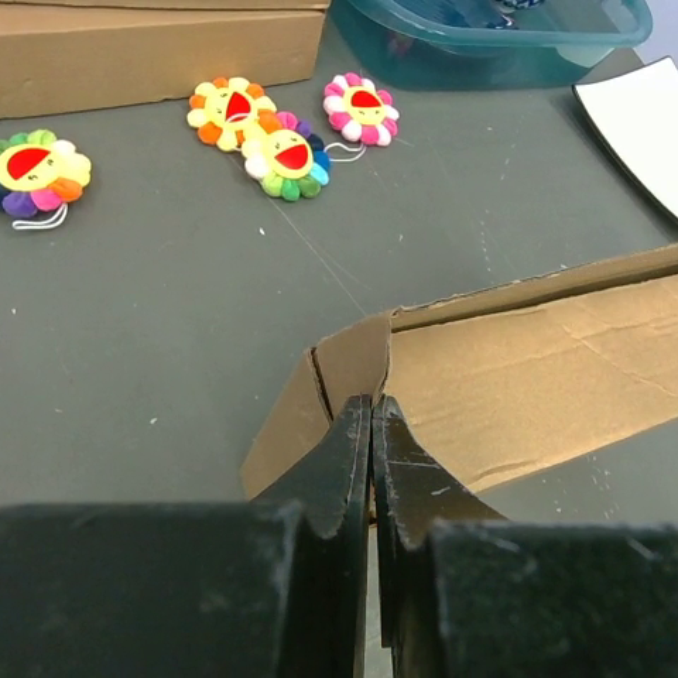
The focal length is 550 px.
Which side edge of the frame is the cardboard at (513, 380) farthest from: right or left?
Answer: Left.
Should the camera swing left or right to bring the cardboard at (513, 380) toward the centre of the view?
Answer: Right.
